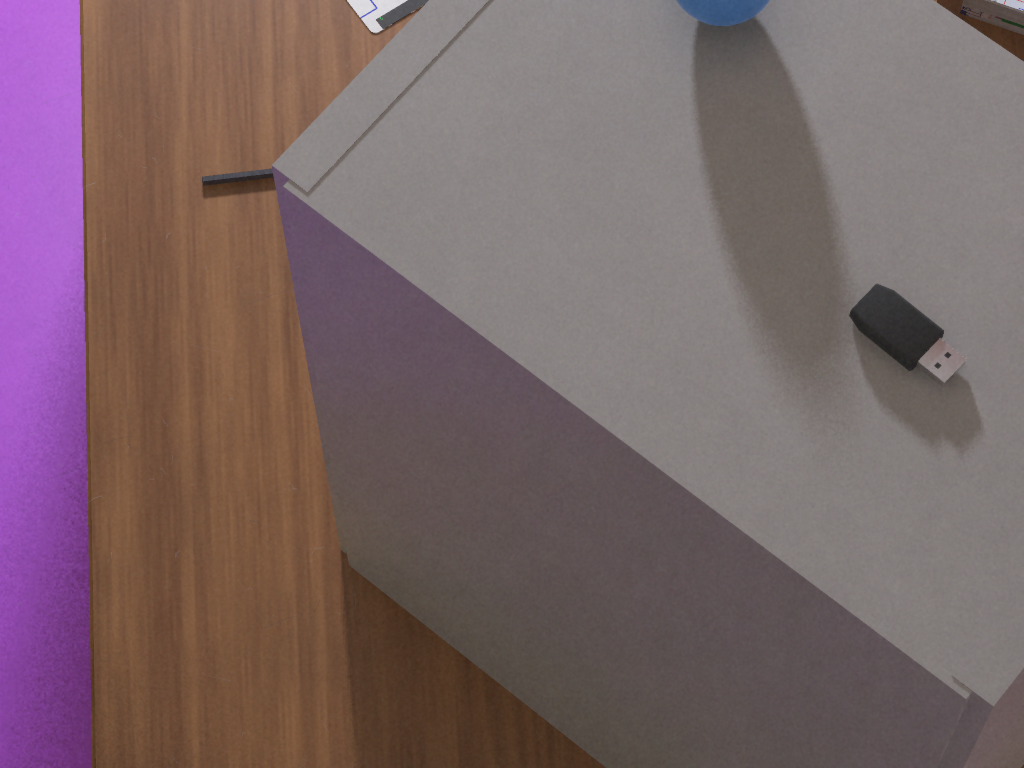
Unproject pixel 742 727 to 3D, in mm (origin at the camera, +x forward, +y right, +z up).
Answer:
(1171, 91, -135)

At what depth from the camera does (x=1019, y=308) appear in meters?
1.025

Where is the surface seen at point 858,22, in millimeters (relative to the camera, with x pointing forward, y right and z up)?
(1070, 125, 130)

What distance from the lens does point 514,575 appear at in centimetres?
122.8

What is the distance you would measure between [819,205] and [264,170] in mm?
507

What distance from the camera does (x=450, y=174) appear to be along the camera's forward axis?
1.047 m

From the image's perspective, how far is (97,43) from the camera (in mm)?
1524

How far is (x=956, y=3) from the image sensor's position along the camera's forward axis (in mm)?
1530

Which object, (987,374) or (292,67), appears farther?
(292,67)

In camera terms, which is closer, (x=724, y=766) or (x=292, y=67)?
(x=724, y=766)

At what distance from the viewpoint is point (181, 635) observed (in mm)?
1399

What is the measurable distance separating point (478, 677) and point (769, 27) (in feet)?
1.412

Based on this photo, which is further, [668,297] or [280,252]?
[280,252]

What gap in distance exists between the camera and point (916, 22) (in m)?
1.070

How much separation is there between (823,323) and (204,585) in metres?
0.475

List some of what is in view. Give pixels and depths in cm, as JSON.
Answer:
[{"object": "plug", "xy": [906, 334], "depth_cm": 101.4}]

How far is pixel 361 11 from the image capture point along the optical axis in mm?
1529

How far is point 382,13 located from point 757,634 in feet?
1.841
